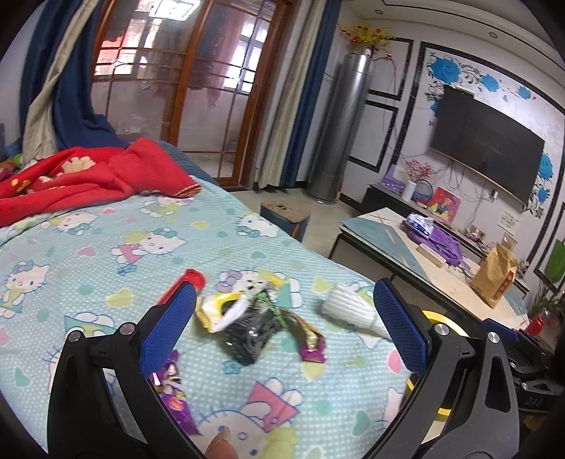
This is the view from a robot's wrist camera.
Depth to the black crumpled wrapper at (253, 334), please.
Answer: 7.4 in
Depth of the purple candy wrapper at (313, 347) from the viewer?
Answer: 7.9 in
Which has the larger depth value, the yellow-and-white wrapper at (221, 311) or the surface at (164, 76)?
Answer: The surface at (164, 76)
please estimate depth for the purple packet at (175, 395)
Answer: 4.5 in
